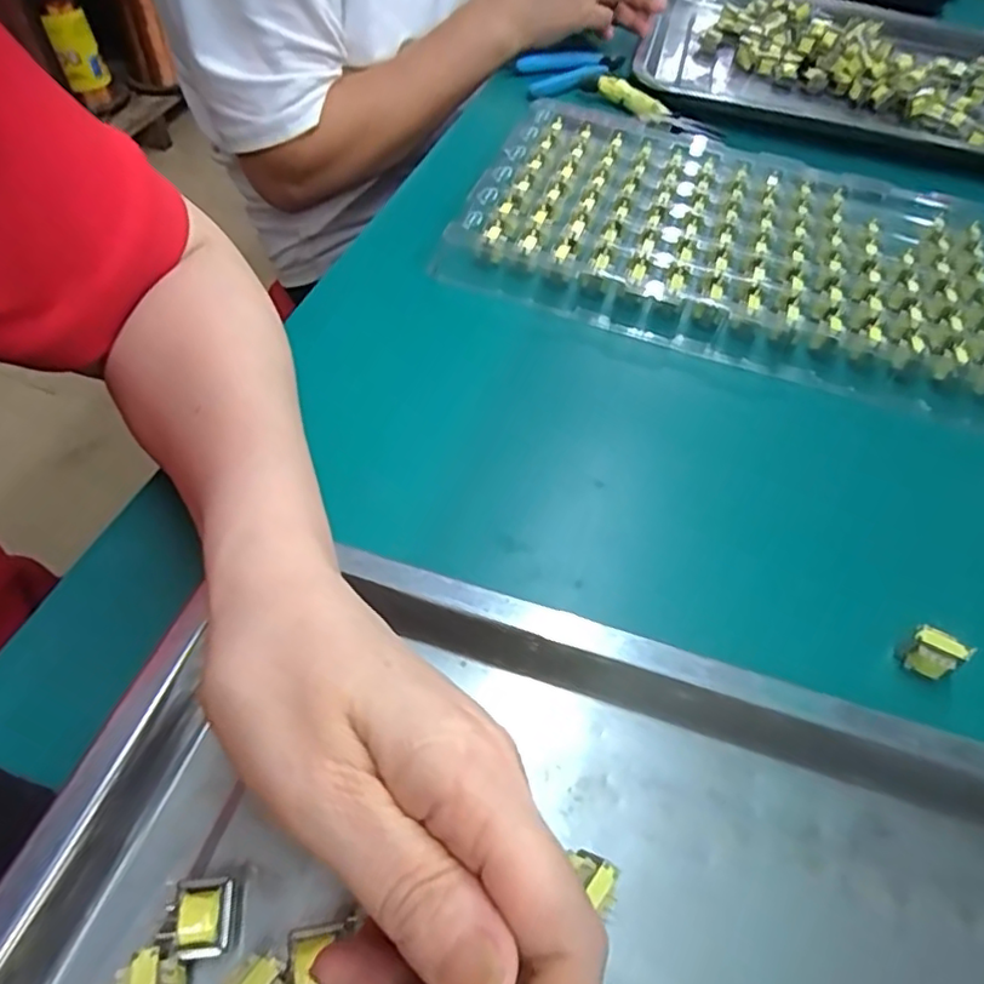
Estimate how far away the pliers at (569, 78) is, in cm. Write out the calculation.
Edge pixels: (517, 73), (624, 58)
Real size across the view ≈ 9.4 cm
Size in pixels = sqrt((624 - 517)^2 + (73 - 58)^2) = 108 px
Focal length ≈ 680 px
Depth = focal length * real size / size in pixels = 680 * 9.4 / 108 = 59.2 cm
